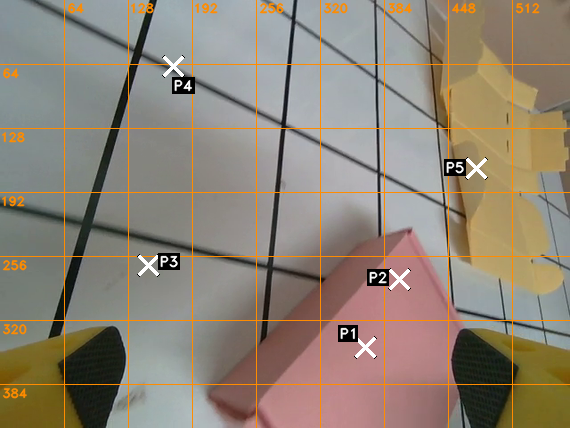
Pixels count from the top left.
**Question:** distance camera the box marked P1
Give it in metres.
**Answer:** 0.181 m

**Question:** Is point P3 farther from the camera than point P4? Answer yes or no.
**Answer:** No

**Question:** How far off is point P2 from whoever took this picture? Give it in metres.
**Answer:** 0.212 m

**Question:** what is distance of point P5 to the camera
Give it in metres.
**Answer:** 0.344 m

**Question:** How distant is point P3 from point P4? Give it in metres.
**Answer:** 0.116 m

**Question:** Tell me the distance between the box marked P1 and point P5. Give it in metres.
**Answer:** 0.248 m

